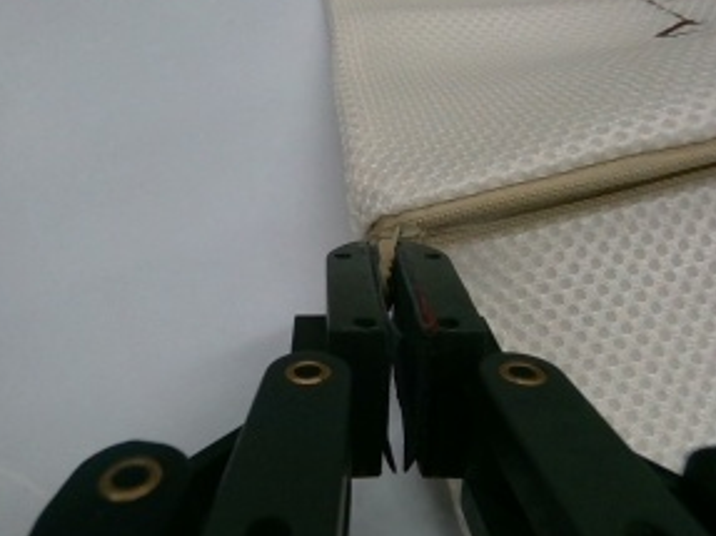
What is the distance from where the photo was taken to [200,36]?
23.7 cm

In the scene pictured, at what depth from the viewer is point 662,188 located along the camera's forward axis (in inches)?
5.02

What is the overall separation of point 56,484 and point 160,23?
206mm

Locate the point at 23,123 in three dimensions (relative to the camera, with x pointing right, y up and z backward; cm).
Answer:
(-12.6, 5.5, -19.6)

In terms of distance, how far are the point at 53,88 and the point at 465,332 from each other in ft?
0.684

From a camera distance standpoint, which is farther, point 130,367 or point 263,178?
point 263,178

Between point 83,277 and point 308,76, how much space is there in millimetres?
119

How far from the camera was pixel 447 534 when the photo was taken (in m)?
0.117

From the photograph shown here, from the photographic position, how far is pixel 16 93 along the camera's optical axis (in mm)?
207

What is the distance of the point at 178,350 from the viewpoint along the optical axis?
0.141 m

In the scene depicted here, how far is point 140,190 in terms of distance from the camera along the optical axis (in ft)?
0.578

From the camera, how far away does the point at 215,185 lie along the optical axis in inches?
7.06

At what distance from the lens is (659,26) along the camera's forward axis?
0.230 metres

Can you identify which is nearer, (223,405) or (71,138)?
(223,405)

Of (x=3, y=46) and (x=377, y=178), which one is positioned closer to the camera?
(x=377, y=178)

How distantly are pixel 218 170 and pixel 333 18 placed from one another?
101 mm

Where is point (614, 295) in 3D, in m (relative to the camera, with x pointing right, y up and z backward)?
(0.056, -0.006, -0.122)
